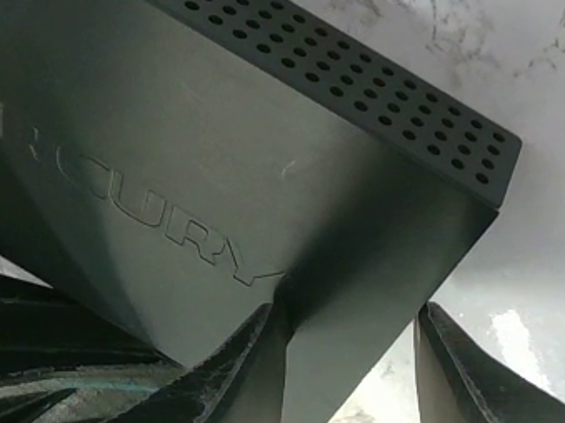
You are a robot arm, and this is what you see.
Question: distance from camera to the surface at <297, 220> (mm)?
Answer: About 131 millimetres.

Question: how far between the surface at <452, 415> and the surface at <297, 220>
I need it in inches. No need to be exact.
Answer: Roughly 2 inches.

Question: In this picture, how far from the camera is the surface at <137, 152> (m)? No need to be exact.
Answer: Approximately 0.14 metres.

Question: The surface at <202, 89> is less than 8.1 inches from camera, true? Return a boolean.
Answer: True

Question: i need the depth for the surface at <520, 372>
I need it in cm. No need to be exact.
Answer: 16 centimetres from the camera.

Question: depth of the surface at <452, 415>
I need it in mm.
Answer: It's about 90 millimetres away.

